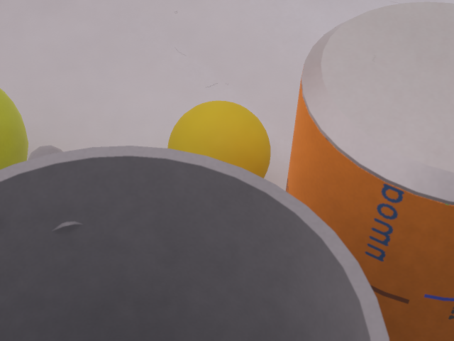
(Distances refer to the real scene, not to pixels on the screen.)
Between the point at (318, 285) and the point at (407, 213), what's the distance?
27 mm

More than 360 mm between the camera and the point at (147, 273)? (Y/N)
N

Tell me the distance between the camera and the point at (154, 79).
340 mm

